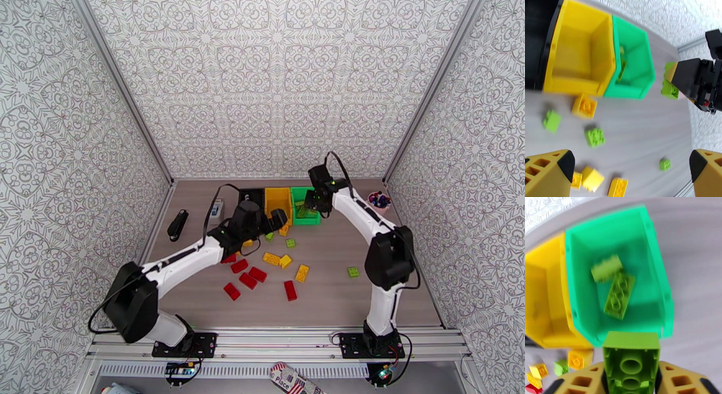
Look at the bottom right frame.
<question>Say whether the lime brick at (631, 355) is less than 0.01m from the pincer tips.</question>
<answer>No</answer>
